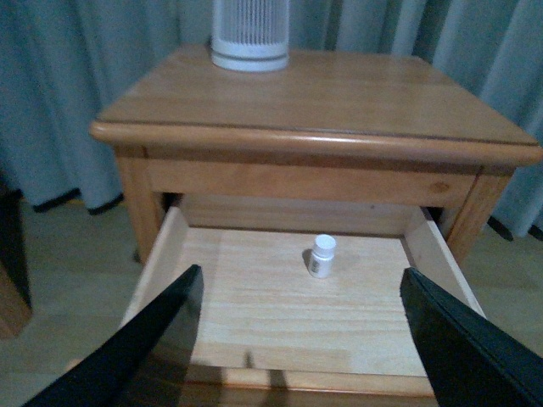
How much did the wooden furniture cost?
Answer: I can't tell from the photo.
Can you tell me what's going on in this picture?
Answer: A wooden cabinet stands in front of blue curtains with its drawer pulled open, showing a small white bottle inside, while dark gripper fingers reach in from the bottom corners.
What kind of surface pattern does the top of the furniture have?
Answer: It has a brown wood-grain finish.
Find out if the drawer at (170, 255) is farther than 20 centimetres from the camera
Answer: yes
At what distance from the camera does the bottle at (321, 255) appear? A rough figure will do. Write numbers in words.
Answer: forty-one centimetres
